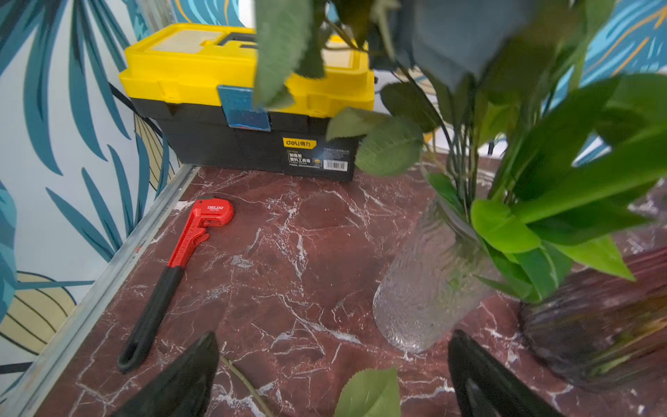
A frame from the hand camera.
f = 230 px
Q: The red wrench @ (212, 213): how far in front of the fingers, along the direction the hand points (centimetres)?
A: ~25.0 cm
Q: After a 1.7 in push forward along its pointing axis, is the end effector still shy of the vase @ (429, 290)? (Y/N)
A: Y
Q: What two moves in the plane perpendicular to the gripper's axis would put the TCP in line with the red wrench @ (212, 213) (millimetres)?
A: left: 183 mm / down: 79 mm
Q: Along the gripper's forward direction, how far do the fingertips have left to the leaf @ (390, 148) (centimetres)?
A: ~7.1 cm
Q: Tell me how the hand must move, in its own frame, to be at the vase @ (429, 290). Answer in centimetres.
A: right: 7.7 cm / down: 5.1 cm / forward: 7.5 cm
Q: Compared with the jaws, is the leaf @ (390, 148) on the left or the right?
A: right
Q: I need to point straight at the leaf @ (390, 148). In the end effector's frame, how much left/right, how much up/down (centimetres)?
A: right: 3.3 cm / up: 5.6 cm
